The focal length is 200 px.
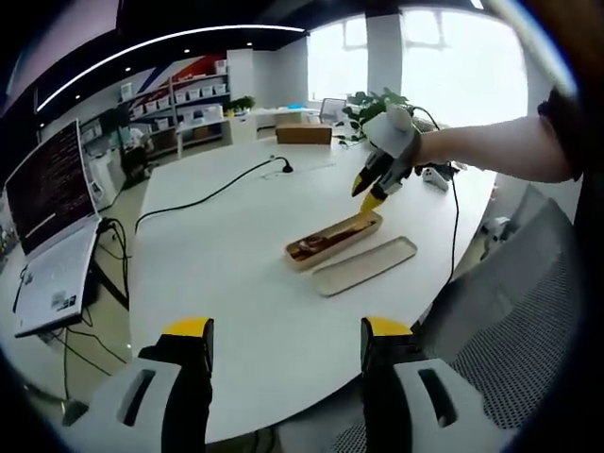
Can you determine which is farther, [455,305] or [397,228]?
[397,228]

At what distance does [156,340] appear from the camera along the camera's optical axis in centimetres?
22.4

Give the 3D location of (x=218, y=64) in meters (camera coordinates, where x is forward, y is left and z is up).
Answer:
(3.775, 2.127, 4.497)

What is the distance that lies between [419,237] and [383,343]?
414 millimetres

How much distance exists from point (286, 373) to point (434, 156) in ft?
1.267

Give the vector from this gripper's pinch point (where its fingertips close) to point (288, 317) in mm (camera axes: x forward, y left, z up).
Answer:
(151, 9, -81)

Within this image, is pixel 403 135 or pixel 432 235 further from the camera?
pixel 432 235

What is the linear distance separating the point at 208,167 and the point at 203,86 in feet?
17.195

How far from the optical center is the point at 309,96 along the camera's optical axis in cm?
386.8

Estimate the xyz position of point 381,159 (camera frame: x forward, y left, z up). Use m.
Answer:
(0.338, -0.162, 0.130)

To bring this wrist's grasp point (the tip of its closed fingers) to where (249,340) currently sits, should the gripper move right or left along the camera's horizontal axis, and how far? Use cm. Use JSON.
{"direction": "left", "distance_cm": 6.3}

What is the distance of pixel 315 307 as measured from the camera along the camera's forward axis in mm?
289

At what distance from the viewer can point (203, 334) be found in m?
0.079

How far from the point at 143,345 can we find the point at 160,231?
1.037ft

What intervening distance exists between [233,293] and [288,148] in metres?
0.827

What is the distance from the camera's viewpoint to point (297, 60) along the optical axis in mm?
3604

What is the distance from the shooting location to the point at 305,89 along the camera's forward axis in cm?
386.1

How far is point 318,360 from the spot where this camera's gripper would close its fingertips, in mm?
160

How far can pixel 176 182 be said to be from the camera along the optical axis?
2.290 ft

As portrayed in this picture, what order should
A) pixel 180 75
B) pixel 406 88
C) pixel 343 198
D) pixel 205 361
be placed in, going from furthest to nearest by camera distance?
1. pixel 180 75
2. pixel 406 88
3. pixel 343 198
4. pixel 205 361

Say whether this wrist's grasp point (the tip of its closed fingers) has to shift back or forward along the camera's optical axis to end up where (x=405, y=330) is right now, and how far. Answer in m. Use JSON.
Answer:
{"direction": "back", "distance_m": 0.041}

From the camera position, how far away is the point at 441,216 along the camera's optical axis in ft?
1.547

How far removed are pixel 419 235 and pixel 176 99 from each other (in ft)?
19.891

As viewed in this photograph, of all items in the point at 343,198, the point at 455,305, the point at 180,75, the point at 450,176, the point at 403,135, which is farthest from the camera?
the point at 180,75

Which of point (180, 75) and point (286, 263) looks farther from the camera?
point (180, 75)

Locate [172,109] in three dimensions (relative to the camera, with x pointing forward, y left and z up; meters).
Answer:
(3.926, 3.364, 3.251)

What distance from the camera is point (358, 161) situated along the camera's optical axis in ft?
2.607
